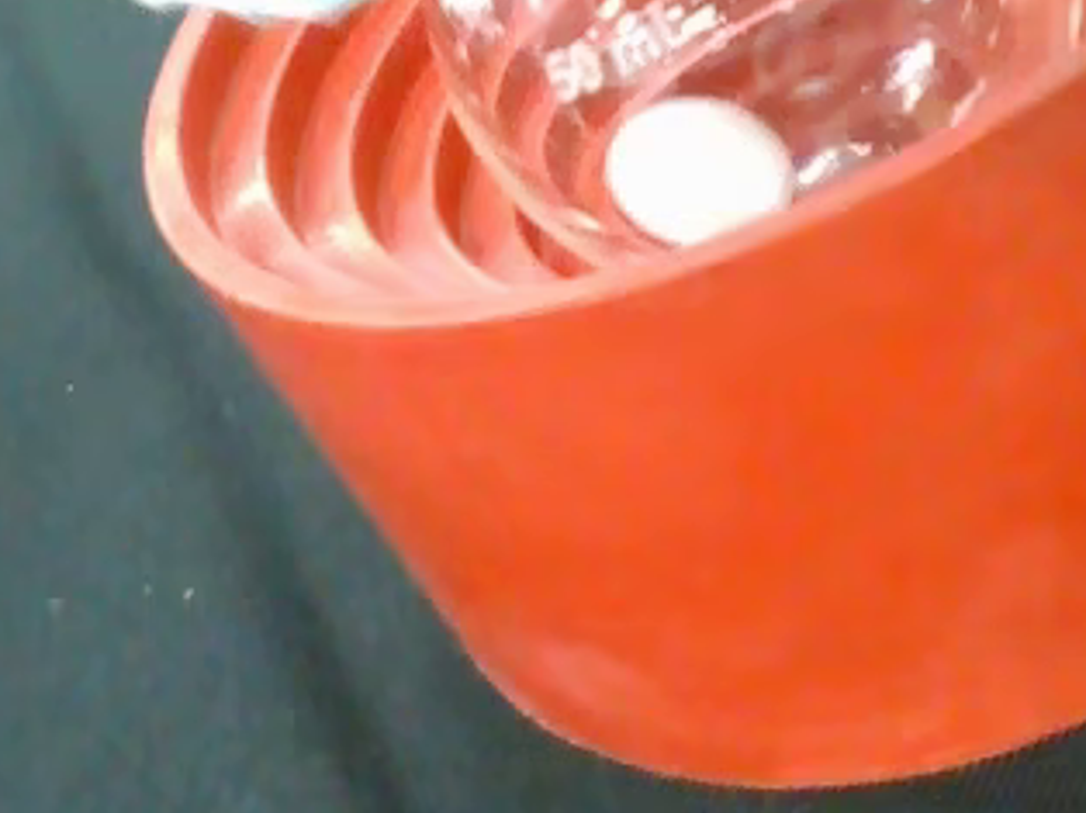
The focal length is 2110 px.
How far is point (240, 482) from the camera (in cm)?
21.4
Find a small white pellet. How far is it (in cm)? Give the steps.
Pixel: (700, 167)
Edge pixels: (612, 198), (777, 136)
Apparent size = √((777 - 612)² + (198 - 136)²) = 176 px
Physical size ≈ 1.3 cm
Depth = focal length × physical size / apparent size = 2110 × 1.3 / 176 = 15.6 cm
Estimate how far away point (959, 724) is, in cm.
14.8
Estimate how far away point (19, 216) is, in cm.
27.6
